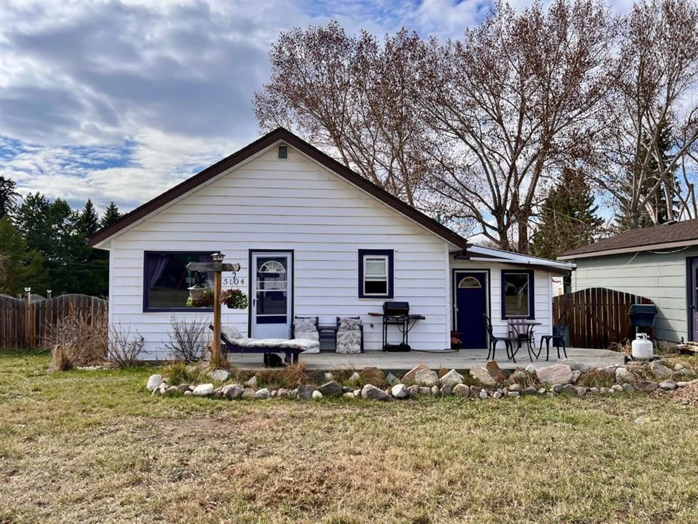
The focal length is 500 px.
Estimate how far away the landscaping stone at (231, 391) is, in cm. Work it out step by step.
Opposite edges: (220, 390), (244, 390)
True size ≈ 33.2 cm
Apparent size = 244 − 220 = 24 px
Distance = focal length × true size / apparent size = 500 × 33.2 / 24 = 691.7 cm
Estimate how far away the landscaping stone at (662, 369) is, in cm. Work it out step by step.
Opposite edges: (649, 363), (671, 377)
True size ≈ 41.2 cm
Apparent size = √((671 − 649)² + (377 − 363)²) = 26 px
Distance = focal length × true size / apparent size = 500 × 41.2 / 26 = 792.3 cm
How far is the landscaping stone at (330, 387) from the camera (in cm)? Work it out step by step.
Opposite edges: (317, 389), (343, 388)
True size ≈ 36.3 cm
Apparent size = √((343 − 317)² + (389 − 388)²) = 26 px
Distance = focal length × true size / apparent size = 500 × 36.3 / 26 = 698.1 cm
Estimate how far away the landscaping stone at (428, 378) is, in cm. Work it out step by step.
Opposite edges: (414, 377), (438, 377)
True size ≈ 36.3 cm
Apparent size = 438 − 414 = 24 px
Distance = focal length × true size / apparent size = 500 × 36.3 / 24 = 756.2 cm
